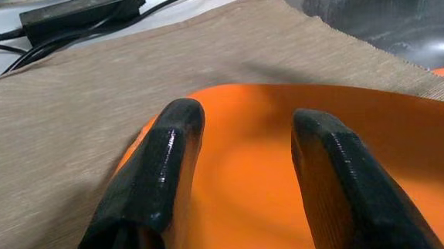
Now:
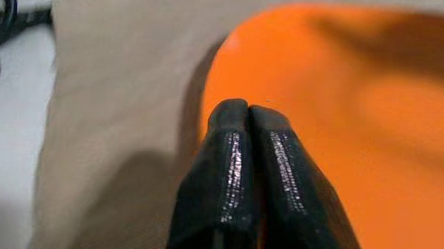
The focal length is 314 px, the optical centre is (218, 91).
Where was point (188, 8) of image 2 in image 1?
[114, 87]
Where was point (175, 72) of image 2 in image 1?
[81, 176]
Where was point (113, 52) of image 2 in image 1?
[21, 152]
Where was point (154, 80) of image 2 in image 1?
[56, 189]
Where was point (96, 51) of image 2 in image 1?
[4, 151]
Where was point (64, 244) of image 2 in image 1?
out of view
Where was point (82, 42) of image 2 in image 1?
out of view
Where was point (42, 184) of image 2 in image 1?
out of view
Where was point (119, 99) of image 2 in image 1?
[11, 218]
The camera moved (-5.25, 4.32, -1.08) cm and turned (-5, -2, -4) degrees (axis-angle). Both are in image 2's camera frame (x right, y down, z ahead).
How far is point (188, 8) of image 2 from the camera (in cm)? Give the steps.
Same point in image 1: (114, 87)
Lens distortion: small
Without the rotation = (114, 87) rotated by (5, 2, 4) degrees = (127, 53)
Disparity in x = 127 - 188 = -61 px
Pixels from centre = 127 - 218 = -91 px
Depth = (focal length * move right - pixels from centre * move ahead) / disparity = (314 * (-5.25) - (-91) * (-1.08)) / (-61) = (-1648.5 - 98.28) / (-61) = -1746.78 / (-61) = 28.6 cm
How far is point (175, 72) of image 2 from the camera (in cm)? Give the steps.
Same point in image 1: (81, 176)
Lens distortion: small
Without the rotation = (81, 176) rotated by (5, 2, 4) degrees = (92, 137)
Disparity in x = 92 - 175 = -83 px
Pixels from centre = 92 - 218 = -126 px
Depth = (focal length * move right - pixels from centre * move ahead) / disparity = (314 * (-5.25) - (-126) * (-1.08)) / (-83) = (-1648.5 - 136.08) / (-83) = -1784.58 / (-83) = 21.5 cm
